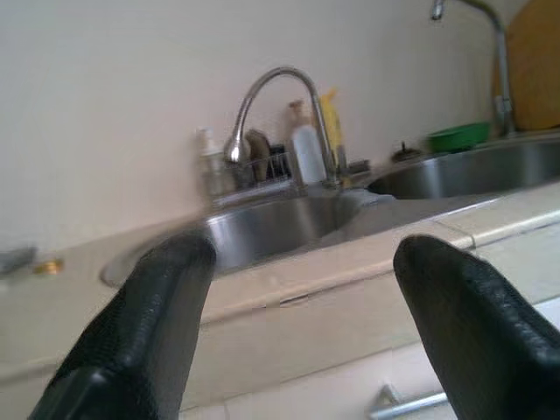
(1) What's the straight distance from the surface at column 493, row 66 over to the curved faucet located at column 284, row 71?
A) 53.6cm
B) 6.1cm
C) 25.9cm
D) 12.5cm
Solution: A)
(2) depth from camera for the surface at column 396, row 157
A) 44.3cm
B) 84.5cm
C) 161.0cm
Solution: B)
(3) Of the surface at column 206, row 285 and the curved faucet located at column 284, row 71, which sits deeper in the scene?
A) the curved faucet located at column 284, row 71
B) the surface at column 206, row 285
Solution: A)
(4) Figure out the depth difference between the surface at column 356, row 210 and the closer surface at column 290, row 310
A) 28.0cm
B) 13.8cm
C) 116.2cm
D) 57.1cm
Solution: A)
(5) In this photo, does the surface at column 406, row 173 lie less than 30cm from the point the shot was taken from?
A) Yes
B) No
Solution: B)
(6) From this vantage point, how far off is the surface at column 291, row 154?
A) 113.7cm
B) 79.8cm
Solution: B)
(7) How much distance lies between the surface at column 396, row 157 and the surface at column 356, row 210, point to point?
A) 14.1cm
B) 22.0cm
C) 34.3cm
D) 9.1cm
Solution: C)
